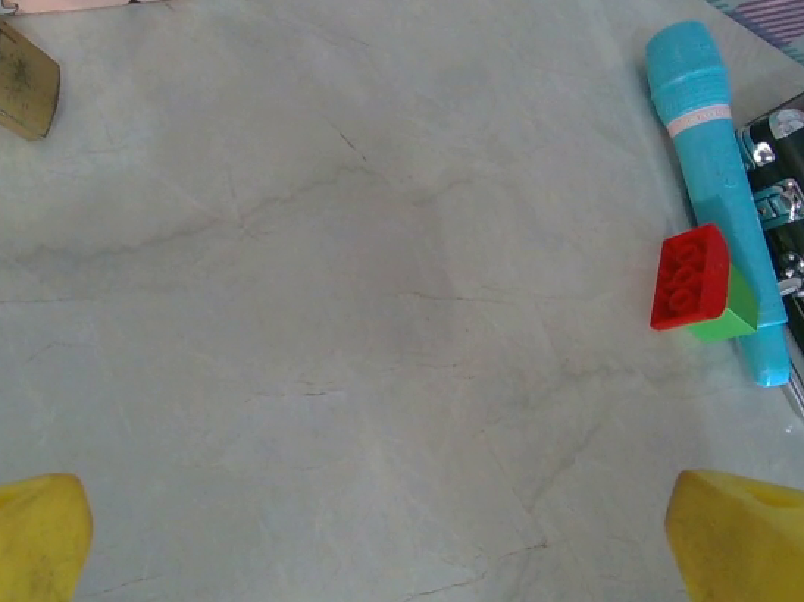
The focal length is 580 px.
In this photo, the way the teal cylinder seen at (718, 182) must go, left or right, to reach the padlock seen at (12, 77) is left.
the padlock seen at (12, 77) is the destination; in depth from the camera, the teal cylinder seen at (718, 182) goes closer
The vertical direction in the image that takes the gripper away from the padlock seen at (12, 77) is down.
